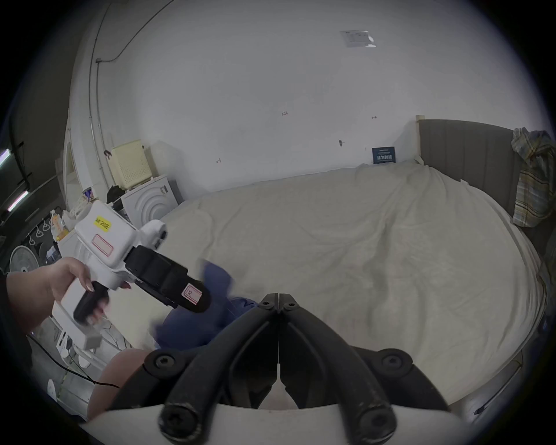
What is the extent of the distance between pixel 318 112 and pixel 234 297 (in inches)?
45.73

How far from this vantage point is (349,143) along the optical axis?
0.993 metres

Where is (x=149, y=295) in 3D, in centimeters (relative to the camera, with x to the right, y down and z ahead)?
(-41.1, 23.2, 38.7)

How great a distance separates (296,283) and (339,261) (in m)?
0.106

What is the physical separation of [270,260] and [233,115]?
1.184 metres

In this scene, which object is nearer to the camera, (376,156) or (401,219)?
(401,219)

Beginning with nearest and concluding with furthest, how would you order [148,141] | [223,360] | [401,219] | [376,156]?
[223,360] < [401,219] < [376,156] < [148,141]

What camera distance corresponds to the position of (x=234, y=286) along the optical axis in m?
0.365

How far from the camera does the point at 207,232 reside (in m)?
0.651

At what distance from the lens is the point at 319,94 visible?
86.7 cm

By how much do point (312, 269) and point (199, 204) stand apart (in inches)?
40.57

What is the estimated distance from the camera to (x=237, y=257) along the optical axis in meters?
0.461

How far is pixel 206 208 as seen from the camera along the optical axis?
0.959m

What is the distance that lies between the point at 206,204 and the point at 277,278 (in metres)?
0.876

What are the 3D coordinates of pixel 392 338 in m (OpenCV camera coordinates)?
(0.176, 0.177, 0.170)

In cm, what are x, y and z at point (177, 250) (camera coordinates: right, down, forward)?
(-40.7, 11.4, 58.6)

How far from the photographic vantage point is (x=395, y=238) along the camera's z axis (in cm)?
33.8

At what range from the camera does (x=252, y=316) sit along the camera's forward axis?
3.12 inches

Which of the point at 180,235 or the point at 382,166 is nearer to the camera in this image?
the point at 180,235

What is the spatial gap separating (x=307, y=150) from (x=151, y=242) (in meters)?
1.130

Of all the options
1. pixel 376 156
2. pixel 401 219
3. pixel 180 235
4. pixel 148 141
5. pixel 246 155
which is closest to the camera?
pixel 401 219

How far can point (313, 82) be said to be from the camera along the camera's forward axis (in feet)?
2.723
